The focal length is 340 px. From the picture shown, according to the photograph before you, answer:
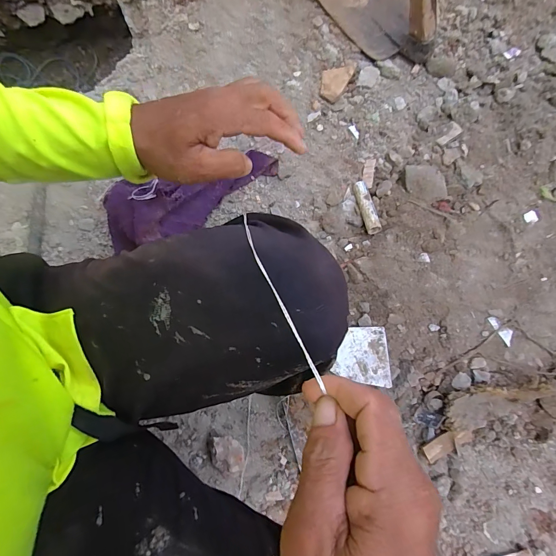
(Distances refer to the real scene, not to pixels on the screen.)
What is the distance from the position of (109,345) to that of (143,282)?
2.50 inches

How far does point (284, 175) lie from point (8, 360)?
553mm

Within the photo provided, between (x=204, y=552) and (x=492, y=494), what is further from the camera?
(x=492, y=494)

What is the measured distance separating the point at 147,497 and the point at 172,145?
0.946ft

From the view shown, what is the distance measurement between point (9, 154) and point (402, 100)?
0.692 meters

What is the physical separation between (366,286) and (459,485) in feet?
1.185

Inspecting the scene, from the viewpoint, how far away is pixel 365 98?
69.7 cm

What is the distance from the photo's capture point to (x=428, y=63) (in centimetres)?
69.9

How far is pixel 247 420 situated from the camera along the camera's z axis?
0.576 meters

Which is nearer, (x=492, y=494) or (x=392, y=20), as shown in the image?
(x=492, y=494)

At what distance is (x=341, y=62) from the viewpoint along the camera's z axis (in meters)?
0.709

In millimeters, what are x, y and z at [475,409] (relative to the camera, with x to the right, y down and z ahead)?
(325, 215, 554)

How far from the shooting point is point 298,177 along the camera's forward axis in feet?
2.218

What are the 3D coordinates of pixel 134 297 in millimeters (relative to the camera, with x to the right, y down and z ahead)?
(-115, 15, 271)

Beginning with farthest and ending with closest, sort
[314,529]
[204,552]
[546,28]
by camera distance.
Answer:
[546,28]
[204,552]
[314,529]

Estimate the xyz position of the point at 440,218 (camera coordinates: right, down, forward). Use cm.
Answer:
(29.9, -11.0, 62.1)

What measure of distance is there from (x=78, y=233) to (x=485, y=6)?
38.24 inches

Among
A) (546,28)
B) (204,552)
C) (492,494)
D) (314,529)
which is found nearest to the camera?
(314,529)

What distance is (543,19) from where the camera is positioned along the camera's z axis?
2.343 ft

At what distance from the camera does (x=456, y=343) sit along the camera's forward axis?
0.589 metres

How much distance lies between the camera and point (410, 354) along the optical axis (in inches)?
22.92

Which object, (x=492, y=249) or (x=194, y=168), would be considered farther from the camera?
(x=492, y=249)

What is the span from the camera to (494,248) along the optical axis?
0.614 meters
